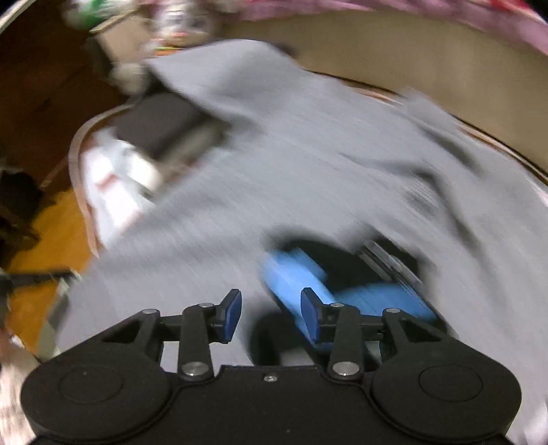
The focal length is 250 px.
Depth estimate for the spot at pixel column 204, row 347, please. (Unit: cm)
6.7 centimeters.

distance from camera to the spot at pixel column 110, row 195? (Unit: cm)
38.8 centimeters.

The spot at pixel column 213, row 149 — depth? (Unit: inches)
14.5 inches.

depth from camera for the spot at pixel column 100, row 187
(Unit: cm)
42.1 centimeters.

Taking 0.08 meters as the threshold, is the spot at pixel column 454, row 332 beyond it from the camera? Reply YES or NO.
YES.

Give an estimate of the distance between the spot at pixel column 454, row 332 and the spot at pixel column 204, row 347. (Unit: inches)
7.8 inches.

